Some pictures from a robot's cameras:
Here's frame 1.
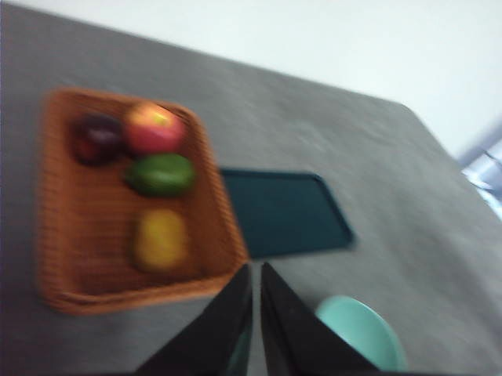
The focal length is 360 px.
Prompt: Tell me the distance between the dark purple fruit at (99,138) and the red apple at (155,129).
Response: 66 mm.

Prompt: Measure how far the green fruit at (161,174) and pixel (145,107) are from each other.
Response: 99 mm.

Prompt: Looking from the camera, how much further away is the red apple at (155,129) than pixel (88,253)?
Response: 72 mm.

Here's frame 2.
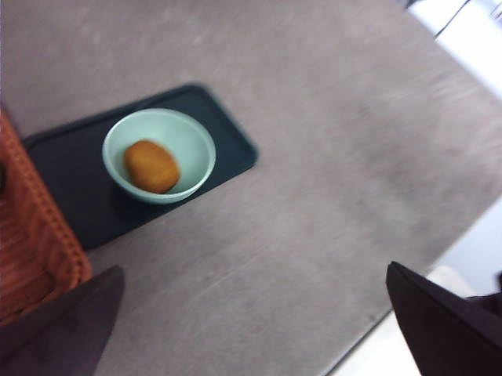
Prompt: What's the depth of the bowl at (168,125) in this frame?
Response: 454 mm.

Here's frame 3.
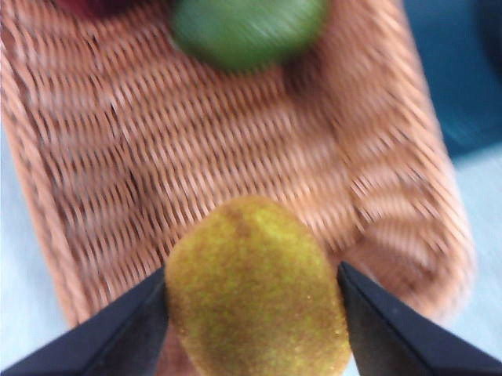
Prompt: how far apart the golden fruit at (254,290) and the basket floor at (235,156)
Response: 130 mm.

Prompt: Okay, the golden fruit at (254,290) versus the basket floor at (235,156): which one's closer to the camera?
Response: The golden fruit.

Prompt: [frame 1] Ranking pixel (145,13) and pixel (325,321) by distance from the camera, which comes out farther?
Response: Pixel (145,13).

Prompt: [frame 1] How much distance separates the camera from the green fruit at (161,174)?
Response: 428 mm.

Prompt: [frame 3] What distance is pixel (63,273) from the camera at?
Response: 173 mm.

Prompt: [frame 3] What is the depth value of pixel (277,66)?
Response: 222 mm.

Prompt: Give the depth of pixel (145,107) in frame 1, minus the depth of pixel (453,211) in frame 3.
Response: 293 mm.

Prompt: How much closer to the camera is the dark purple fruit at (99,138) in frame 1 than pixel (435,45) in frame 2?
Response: 402 mm.

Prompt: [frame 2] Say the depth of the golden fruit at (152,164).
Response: 410 mm.

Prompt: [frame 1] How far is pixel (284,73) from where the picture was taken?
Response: 923 mm.

